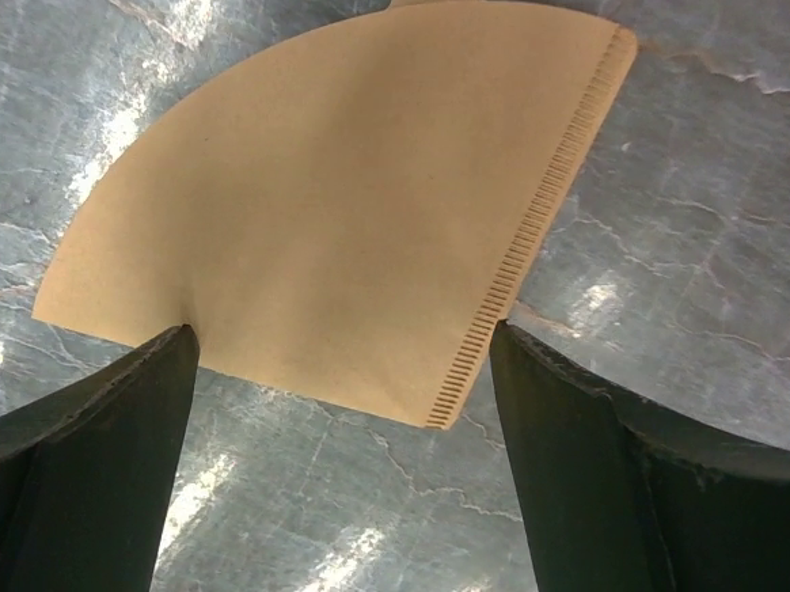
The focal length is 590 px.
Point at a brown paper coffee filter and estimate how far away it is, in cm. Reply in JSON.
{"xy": [348, 198], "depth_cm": 14.3}
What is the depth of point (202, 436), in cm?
16.8
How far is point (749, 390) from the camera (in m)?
0.177
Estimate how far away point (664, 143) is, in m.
0.144
